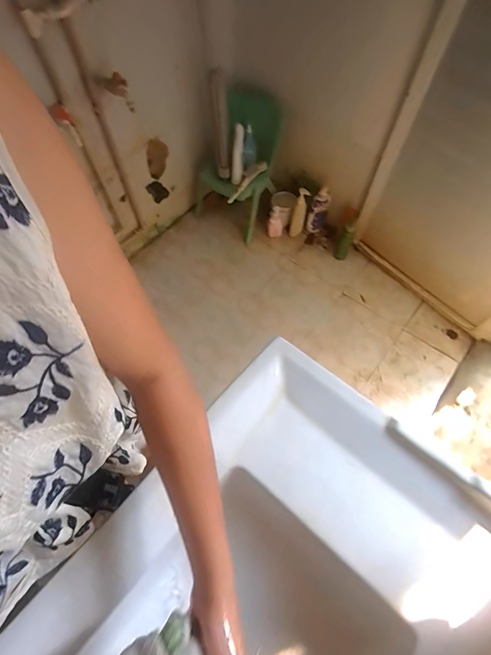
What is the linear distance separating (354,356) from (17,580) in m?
1.207

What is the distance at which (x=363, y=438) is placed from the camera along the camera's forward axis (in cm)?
44.2

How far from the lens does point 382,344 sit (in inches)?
52.58

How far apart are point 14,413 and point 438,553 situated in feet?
1.571

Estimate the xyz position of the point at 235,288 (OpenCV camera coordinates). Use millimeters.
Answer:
(-47, -180, 1486)

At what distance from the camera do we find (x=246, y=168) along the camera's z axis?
1.430 m

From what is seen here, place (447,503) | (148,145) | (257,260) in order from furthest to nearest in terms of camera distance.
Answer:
(257,260)
(148,145)
(447,503)

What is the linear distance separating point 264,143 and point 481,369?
1.305m

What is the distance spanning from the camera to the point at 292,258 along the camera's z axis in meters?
1.572

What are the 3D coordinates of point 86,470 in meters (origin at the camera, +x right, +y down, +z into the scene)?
(-0.128, 0.114, 0.261)

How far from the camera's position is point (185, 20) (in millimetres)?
1080

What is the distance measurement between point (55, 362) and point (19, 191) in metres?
0.095

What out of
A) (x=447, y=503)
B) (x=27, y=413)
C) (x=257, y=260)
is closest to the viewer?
(x=27, y=413)

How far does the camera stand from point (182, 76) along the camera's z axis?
3.932ft

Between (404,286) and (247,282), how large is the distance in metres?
0.694

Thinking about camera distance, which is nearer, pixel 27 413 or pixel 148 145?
pixel 27 413

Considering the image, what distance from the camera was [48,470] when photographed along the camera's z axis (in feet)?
0.735

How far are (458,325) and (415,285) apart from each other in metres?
0.236

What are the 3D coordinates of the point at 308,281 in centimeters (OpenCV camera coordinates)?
(29.4, -21.3, 150.5)

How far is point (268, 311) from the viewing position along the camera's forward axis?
1.436 meters

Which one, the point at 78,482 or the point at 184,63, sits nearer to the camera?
the point at 78,482

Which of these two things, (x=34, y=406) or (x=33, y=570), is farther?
(x=33, y=570)

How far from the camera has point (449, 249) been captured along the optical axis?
4.440 feet
